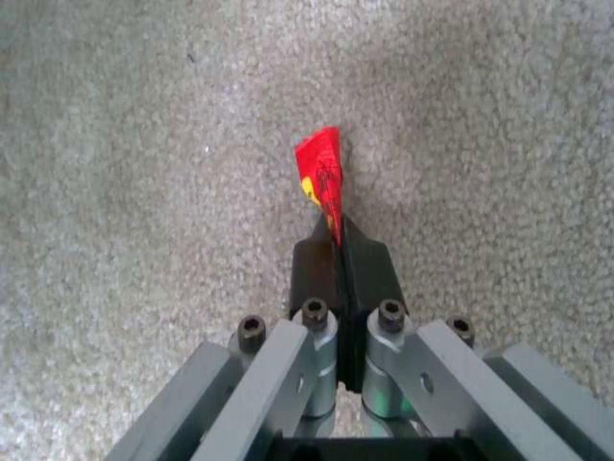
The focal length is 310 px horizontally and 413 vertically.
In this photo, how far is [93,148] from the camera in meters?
0.140

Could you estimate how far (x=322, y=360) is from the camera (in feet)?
0.294

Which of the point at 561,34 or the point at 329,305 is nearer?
the point at 329,305

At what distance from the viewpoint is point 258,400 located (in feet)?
0.213

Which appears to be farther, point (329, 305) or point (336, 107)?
point (336, 107)

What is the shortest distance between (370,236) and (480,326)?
5.1 cm

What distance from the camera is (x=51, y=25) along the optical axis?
0.141 meters

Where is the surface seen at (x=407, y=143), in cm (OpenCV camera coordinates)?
(4.0, -2.6, 12.5)

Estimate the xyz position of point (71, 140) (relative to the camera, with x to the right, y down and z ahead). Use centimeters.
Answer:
(-10.8, -3.1, 14.1)

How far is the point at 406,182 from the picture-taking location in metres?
0.125

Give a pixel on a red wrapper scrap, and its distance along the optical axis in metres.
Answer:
(323, 177), 0.119 metres

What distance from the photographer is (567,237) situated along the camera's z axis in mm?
119

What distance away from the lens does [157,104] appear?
0.448 ft

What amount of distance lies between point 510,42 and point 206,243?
137 mm

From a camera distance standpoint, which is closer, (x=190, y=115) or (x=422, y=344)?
(x=422, y=344)

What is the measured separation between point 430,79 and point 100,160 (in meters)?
0.145

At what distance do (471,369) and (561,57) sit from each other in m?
0.107

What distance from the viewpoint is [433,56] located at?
0.404 ft
